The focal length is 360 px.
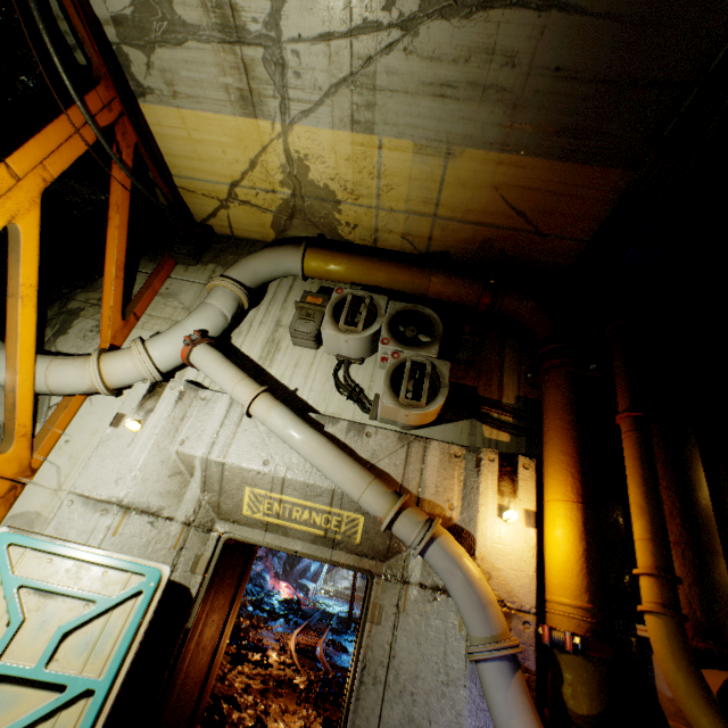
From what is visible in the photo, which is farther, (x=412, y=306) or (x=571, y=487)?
(x=412, y=306)

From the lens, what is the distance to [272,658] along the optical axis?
29.6 ft

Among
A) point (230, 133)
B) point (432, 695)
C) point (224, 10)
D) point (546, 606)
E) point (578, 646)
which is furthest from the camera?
point (230, 133)

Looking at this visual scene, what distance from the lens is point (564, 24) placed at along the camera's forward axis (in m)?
3.38

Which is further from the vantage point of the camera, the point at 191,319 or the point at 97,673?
the point at 191,319

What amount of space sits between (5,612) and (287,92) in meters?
5.99

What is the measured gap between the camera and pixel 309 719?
6.01m

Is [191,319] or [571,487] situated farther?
[191,319]

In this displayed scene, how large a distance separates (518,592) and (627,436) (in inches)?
75.8

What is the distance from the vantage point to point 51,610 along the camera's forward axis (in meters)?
3.26

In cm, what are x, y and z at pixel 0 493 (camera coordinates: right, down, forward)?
(-418, 149, 419)

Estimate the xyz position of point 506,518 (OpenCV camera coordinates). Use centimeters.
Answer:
(152, 164, 387)

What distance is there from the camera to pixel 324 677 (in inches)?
321

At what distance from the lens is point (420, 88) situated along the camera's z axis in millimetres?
4070

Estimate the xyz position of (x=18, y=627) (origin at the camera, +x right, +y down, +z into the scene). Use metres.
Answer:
(-2.92, 2.23, 3.08)

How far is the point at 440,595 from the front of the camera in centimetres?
380

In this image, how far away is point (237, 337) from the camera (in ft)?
18.5

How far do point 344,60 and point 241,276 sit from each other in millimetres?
2960

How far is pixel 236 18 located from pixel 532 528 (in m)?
6.36

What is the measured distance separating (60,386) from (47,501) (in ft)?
4.62

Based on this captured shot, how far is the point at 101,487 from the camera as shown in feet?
13.4

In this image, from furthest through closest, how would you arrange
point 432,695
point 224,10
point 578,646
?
point 224,10 → point 432,695 → point 578,646

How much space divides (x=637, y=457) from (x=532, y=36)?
4.19 m
